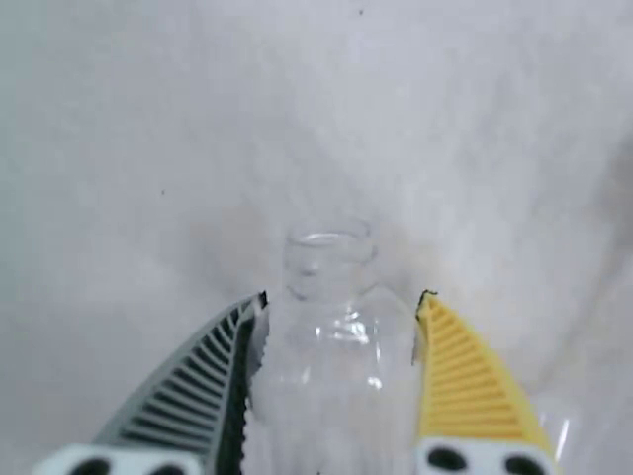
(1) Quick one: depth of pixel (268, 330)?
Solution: Approx. 114 millimetres
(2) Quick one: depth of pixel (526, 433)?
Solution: Approx. 80 millimetres
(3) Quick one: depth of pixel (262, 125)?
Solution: Approx. 117 millimetres
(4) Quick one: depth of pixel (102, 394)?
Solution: Approx. 142 millimetres
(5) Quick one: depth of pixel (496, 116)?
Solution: Approx. 116 millimetres
